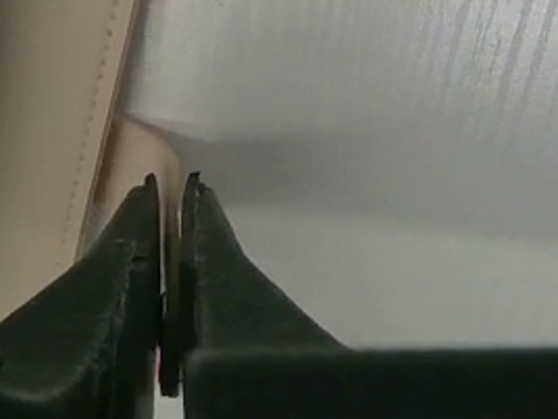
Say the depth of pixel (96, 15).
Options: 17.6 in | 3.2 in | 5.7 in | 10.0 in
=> 5.7 in
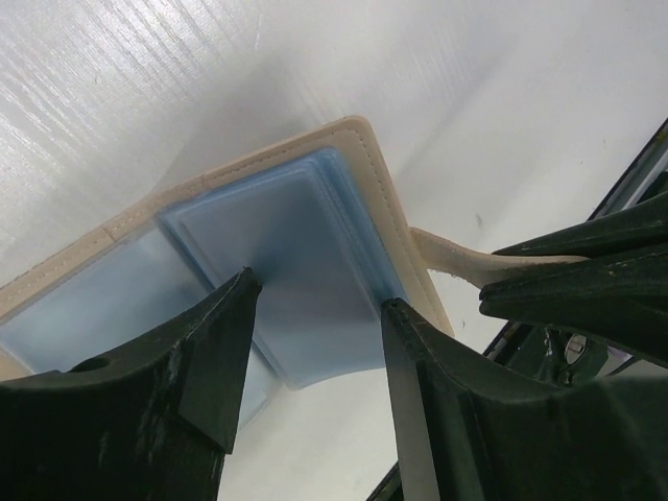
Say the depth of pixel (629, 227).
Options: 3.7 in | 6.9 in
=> 3.7 in
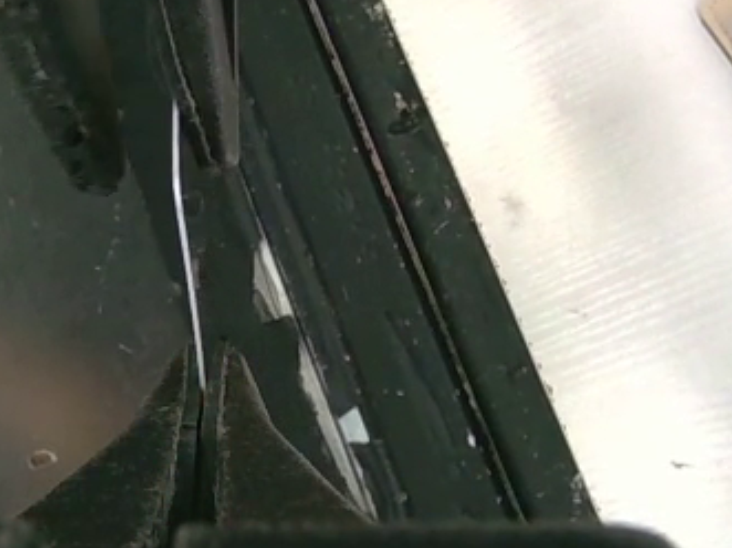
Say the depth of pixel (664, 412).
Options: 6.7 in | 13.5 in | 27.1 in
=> 13.5 in
